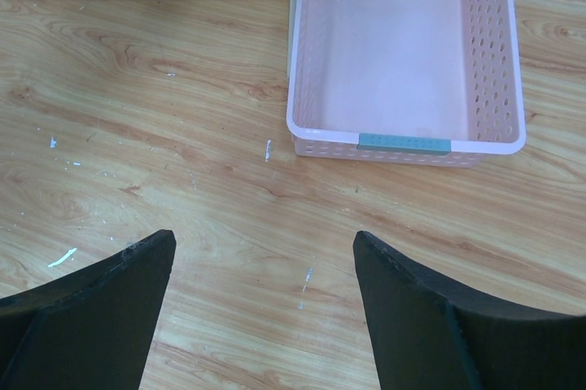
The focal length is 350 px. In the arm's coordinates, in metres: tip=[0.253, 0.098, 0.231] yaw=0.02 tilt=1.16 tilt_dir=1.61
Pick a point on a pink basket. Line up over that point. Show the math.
Pink basket: at (406, 93)
Spot straight below the gripper: (279, 273)
Offset right in the picture: about 0.147 m
Offset up in the picture: about 0.204 m
Picture right, in the arm's axes = (cos(yaw), sin(yaw)) = (cos(0.02), sin(0.02)) = (1.000, 0.020)
Picture up, in the arm's axes = (-sin(yaw), cos(yaw)) = (-0.020, 1.000)
Move = offset right * picture right + offset up * picture up = 0.147 * (1.000, 0.020) + 0.204 * (-0.020, 1.000) = (0.143, 0.207) m
Goal = tip + move = (0.253, 0.098) + (0.143, 0.207) = (0.396, 0.305) m
Length of the move = sqrt(0.143^2 + 0.207^2) = 0.252 m
Already lined up (within 0.02 m)? 0.252 >= 0.02, so no
